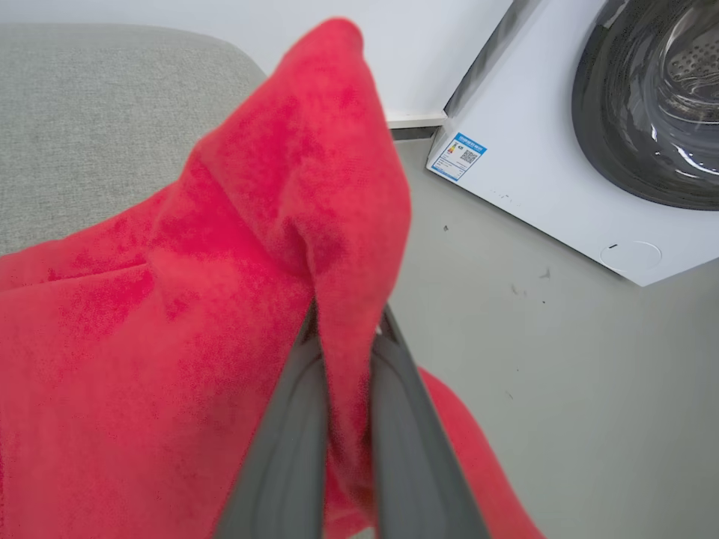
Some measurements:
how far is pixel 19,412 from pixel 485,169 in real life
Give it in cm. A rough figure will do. 71 cm
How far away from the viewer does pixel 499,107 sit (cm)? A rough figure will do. 61 cm
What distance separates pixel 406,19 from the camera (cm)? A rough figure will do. 62 cm
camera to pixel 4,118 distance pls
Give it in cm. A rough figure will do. 20 cm
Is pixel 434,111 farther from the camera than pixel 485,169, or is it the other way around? Pixel 434,111
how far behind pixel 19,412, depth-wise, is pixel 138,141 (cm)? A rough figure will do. 8 cm
